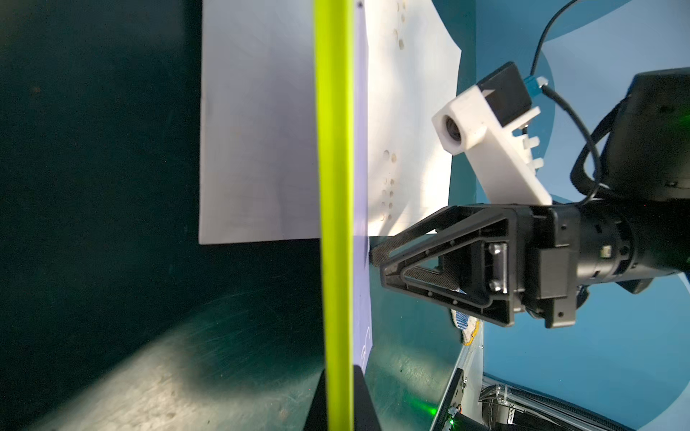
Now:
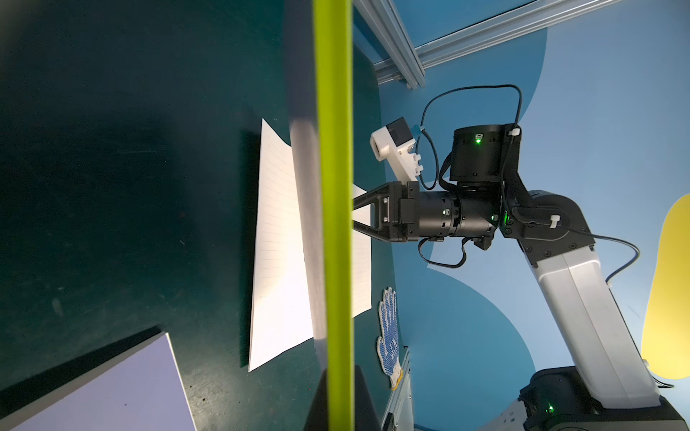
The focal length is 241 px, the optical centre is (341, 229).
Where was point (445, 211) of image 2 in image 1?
moved
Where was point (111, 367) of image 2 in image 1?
out of view
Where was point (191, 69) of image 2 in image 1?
out of view
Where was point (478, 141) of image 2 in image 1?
moved
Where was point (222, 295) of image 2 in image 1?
[112, 238]
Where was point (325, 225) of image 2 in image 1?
moved
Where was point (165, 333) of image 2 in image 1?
out of view
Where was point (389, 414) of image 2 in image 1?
[458, 369]
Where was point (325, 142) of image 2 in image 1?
moved
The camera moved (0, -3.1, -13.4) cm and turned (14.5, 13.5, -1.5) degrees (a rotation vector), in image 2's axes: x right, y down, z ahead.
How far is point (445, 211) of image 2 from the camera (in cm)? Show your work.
In image 1: it moved, so can't triangulate
Estimated depth ≈ 28.7 cm
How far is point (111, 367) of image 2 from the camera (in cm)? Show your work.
In image 1: out of view, so can't triangulate
Estimated depth ≈ 13.0 cm
